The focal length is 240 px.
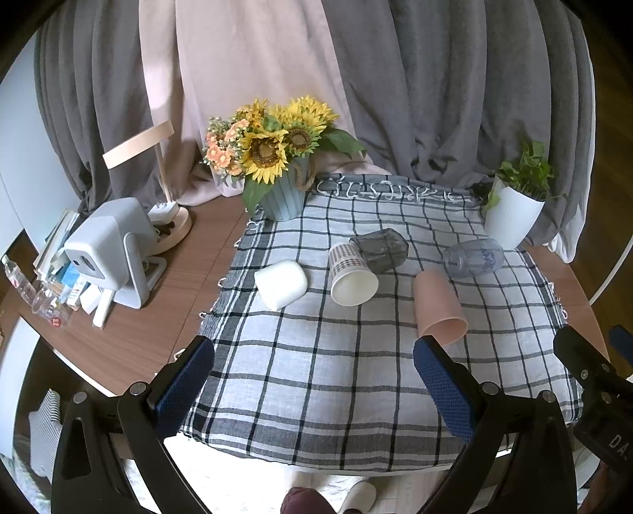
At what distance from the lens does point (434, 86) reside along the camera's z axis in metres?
0.399

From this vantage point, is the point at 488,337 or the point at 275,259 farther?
the point at 275,259

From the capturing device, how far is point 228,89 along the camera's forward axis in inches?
16.80

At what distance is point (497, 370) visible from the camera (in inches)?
10.91

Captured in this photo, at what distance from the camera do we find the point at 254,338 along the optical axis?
0.358 metres

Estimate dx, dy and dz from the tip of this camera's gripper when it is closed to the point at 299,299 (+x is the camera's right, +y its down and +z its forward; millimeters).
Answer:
(-24, 17, 276)

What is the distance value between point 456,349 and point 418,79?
54.8 cm

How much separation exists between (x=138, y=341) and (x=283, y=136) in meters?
0.447

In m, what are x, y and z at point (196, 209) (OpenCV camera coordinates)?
(-0.357, -0.178, 0.661)

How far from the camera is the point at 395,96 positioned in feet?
1.367

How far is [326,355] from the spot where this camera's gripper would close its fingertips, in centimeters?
22.3

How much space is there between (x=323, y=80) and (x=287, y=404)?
63.1 centimetres

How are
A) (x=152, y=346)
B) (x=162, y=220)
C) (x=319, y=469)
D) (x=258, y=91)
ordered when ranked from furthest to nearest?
(x=162, y=220) > (x=258, y=91) > (x=152, y=346) > (x=319, y=469)

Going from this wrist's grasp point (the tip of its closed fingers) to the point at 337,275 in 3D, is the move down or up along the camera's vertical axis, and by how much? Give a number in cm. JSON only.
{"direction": "up", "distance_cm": 2.4}

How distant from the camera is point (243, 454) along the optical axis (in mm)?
237

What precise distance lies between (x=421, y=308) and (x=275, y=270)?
0.736ft

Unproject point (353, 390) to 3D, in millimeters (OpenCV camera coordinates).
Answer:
(53, 163, 294)

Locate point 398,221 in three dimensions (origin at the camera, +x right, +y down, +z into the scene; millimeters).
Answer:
(203, -113, 549)

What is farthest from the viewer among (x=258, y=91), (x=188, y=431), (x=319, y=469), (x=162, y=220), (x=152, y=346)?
(x=162, y=220)

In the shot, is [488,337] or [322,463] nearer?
[322,463]

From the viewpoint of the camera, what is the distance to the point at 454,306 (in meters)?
0.296

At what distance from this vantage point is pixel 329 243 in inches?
19.71

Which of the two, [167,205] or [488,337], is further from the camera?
[167,205]

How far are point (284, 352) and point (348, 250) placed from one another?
191mm

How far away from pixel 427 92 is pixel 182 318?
70.4 cm

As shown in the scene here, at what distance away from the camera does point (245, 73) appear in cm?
41.1

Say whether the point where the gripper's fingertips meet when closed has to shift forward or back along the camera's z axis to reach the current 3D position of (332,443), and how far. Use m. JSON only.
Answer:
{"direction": "forward", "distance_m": 0.113}
